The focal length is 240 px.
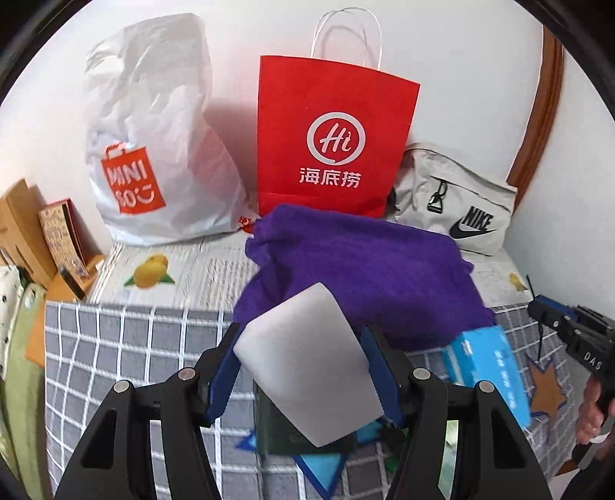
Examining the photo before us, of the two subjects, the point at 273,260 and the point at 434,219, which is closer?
the point at 273,260

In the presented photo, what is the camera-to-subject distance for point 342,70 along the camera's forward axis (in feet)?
0.743

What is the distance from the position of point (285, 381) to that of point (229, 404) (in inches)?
5.89

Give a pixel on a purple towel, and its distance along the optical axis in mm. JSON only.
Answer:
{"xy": [365, 262], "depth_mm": 358}

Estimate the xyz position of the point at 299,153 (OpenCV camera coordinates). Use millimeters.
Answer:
(-7, -167, 320)

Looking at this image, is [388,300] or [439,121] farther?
[439,121]

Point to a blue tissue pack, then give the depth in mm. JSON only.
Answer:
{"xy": [492, 369], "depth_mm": 190}

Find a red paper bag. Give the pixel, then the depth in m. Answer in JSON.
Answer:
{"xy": [331, 142], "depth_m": 0.307}

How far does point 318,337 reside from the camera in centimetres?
9.8

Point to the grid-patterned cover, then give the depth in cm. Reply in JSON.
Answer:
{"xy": [127, 346], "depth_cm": 20.9}

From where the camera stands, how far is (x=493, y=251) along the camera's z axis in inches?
16.84

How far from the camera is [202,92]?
0.195 meters

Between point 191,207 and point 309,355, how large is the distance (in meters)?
0.267

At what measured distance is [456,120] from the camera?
38.1 centimetres

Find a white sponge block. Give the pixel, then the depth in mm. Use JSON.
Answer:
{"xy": [311, 362], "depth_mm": 99}

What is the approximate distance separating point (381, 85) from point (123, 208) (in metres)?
0.392

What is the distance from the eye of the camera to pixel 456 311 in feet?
1.005

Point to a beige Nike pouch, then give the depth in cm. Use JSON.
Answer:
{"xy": [457, 200], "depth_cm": 36.3}

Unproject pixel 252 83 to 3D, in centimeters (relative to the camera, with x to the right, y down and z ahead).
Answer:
(-9.1, -32.4, 31.6)

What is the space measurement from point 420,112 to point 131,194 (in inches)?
21.23

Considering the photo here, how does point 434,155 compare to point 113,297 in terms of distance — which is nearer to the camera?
point 113,297

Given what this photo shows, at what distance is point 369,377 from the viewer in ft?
0.348

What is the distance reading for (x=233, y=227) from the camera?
0.358m
